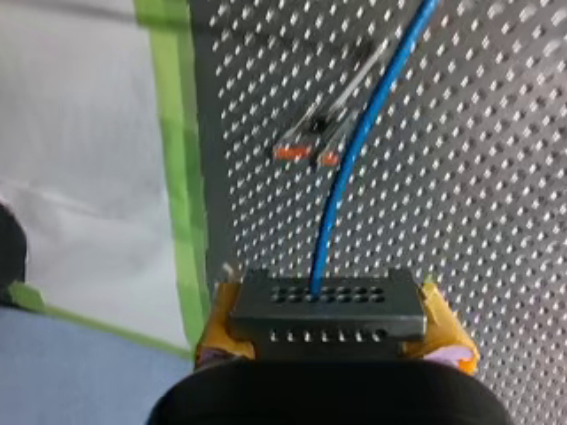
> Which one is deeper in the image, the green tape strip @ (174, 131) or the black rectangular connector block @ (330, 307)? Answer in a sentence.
Comparing the black rectangular connector block @ (330, 307) with the green tape strip @ (174, 131), the object at greater depth is the green tape strip.
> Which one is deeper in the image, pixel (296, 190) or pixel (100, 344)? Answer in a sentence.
Comparing pixel (100, 344) with pixel (296, 190), the object at greater depth is pixel (100, 344).
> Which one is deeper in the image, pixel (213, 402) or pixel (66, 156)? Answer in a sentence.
Comparing pixel (66, 156) with pixel (213, 402), the object at greater depth is pixel (66, 156).
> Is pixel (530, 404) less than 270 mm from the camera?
no
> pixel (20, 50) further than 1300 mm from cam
no
